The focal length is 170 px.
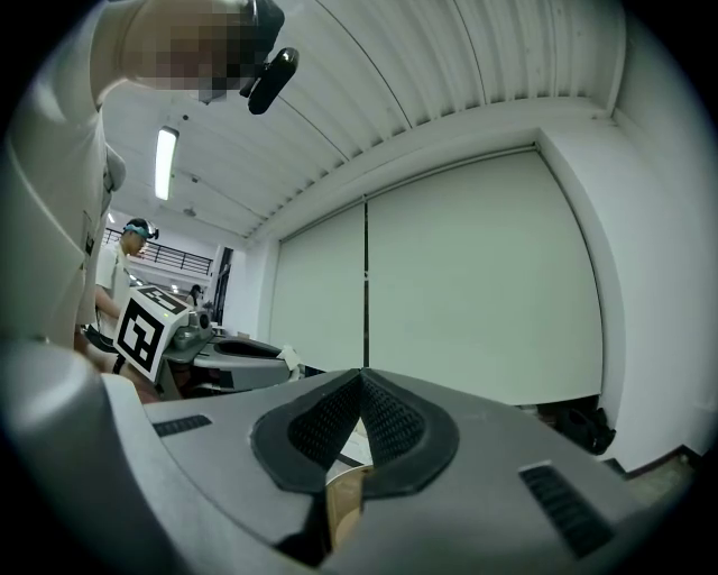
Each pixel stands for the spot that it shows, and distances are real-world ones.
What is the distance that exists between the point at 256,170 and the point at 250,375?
2613 mm

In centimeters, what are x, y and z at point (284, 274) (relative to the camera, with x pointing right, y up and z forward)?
(-122.6, 16.9, 257.8)

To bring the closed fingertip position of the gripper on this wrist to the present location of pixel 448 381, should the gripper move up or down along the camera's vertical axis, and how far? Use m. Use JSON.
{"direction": "down", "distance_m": 0.613}

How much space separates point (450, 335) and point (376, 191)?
5.403 ft

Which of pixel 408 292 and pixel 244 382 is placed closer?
pixel 244 382

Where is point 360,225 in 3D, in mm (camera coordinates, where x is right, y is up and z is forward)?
(-4, 671, 1840)

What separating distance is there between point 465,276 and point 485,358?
22.89 inches

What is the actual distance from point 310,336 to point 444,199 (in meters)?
1.993

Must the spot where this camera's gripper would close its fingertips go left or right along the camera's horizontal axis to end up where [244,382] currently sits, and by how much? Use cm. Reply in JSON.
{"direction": "left", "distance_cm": 10.9}

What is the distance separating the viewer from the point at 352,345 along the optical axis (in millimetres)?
1533

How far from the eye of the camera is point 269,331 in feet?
8.130

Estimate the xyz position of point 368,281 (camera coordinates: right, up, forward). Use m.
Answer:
(0.071, 0.036, 1.603)

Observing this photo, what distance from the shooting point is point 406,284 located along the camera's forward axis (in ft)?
4.506

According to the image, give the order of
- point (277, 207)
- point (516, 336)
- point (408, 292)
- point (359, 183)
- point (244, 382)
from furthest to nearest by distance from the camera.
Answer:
point (277, 207)
point (359, 183)
point (408, 292)
point (516, 336)
point (244, 382)

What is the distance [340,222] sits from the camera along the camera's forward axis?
2057 mm

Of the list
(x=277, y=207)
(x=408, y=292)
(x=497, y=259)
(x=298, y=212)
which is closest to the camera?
(x=497, y=259)

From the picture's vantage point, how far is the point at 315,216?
229.8 cm

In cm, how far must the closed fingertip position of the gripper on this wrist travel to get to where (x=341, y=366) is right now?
163.1

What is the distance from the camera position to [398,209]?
1593 millimetres

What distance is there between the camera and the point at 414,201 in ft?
4.943

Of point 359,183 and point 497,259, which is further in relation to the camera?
point 359,183

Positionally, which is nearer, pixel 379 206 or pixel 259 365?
pixel 259 365

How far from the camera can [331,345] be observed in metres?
1.683

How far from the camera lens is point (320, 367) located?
66.91 inches

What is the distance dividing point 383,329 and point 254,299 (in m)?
2.364

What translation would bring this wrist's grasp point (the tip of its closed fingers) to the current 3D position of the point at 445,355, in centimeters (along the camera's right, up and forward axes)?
(60.2, -44.0, 96.4)

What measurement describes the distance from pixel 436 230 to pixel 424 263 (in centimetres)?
30.3
